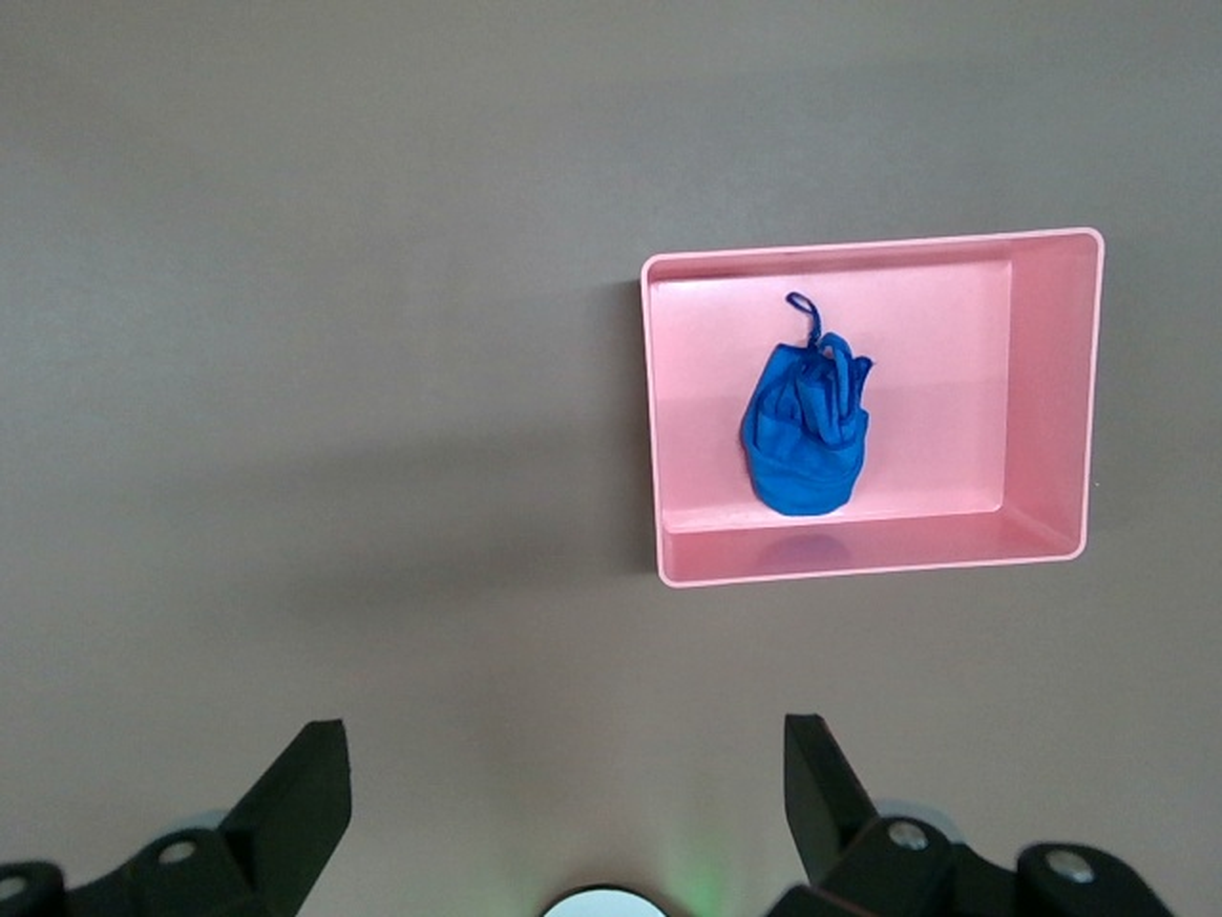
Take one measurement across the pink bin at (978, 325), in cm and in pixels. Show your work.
Real span ≈ 33.3 cm
Edges: (651, 422), (1093, 394)
Span in pixels = √((1093 − 651)² + (422 − 394)²) = 443 px
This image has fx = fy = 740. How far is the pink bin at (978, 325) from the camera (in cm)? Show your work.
Depth = focal length × real span / span in pixels = 740 × 33.3 / 443 = 55.6 cm
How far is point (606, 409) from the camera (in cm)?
62.3
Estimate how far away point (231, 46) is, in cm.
56.4
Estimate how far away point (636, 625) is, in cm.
66.2
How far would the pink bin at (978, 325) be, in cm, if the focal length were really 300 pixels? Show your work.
Depth = focal length × real span / span in pixels = 300 × 33.3 / 443 = 22.6 cm
